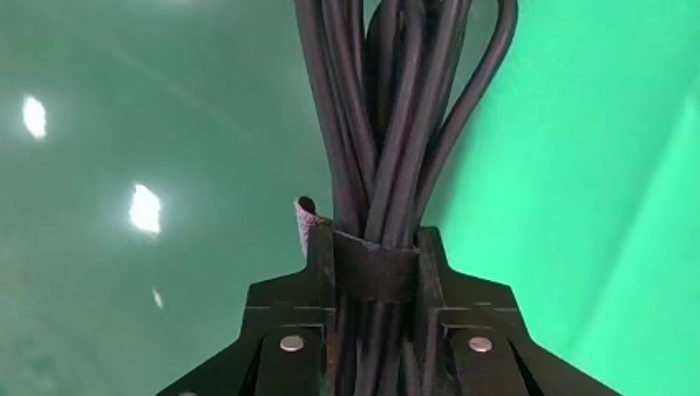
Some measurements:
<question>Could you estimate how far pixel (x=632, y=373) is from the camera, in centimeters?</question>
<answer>42.0 centimeters.</answer>
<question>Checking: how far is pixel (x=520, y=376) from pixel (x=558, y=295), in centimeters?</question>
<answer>34.6 centimeters.</answer>
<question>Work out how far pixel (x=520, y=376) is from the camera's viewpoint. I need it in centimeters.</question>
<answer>11.2 centimeters.</answer>
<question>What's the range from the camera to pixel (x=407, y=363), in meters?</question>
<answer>0.157 meters.</answer>
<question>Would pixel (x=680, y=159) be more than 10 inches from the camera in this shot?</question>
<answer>Yes.</answer>
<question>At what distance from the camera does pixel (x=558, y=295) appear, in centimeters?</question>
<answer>44.2 centimeters.</answer>
